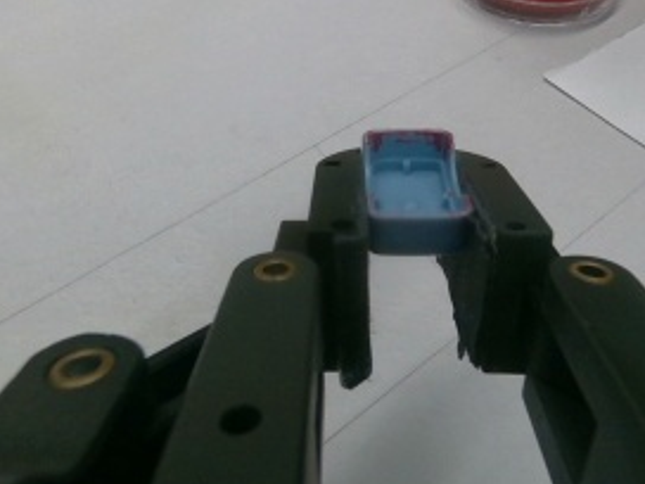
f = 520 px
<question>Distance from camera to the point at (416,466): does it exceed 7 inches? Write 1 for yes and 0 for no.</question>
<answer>0</answer>
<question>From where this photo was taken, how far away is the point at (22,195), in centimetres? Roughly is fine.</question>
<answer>20 centimetres</answer>
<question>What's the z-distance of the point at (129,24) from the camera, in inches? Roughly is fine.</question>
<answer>10 inches</answer>
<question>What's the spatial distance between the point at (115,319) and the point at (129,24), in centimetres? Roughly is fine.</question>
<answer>16 centimetres</answer>
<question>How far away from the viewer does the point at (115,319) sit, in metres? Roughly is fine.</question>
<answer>0.17 metres</answer>
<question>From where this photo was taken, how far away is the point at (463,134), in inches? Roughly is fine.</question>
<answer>8 inches</answer>
